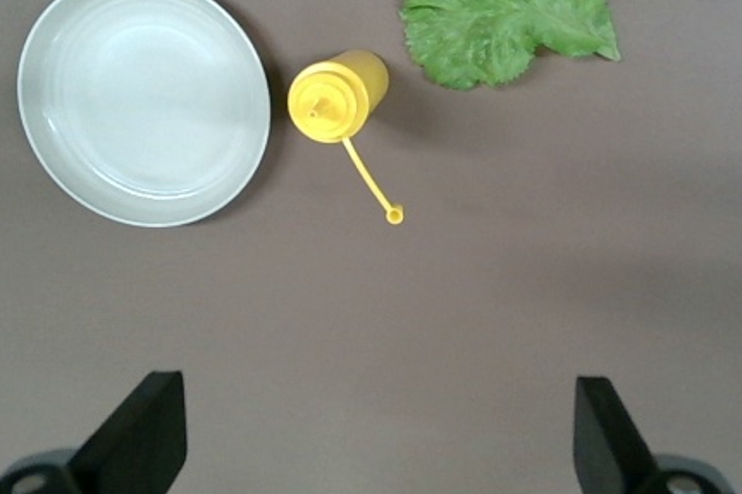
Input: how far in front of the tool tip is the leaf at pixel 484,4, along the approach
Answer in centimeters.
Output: 34.9 cm
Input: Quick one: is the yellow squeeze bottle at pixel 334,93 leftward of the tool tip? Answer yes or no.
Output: yes
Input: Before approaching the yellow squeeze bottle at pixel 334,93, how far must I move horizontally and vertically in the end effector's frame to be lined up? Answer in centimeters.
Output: 4.0 cm to the left, 6.6 cm up
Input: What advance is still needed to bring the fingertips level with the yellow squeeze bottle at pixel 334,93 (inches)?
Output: 8.7 in
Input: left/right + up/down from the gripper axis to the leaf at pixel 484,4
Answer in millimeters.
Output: 55 mm to the right, 128 mm up
